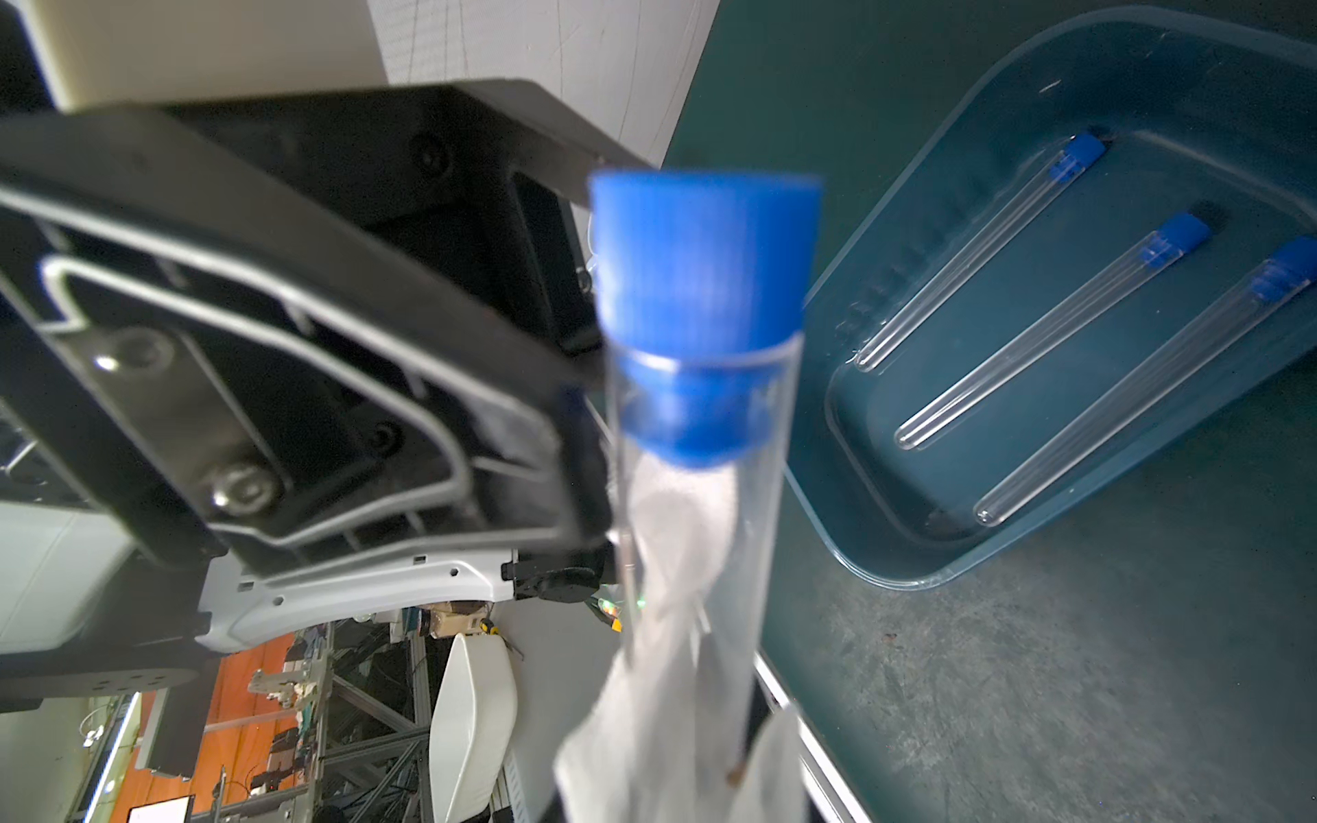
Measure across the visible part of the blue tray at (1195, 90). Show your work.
Real size ≈ 16.8 cm
Opposite edges: (952, 113), (1167, 442)
Apparent size = √((1167 − 952)² + (442 − 113)²) = 393 px
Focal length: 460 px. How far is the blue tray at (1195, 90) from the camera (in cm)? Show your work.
Distance = focal length × real size / apparent size = 460 × 16.8 / 393 = 19.7 cm
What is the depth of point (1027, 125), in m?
0.238
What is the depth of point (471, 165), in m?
0.097
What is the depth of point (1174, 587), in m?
0.195
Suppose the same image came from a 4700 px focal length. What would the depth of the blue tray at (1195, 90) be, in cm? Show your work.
Distance = focal length × real size / apparent size = 4700 × 16.8 / 393 = 200.9 cm
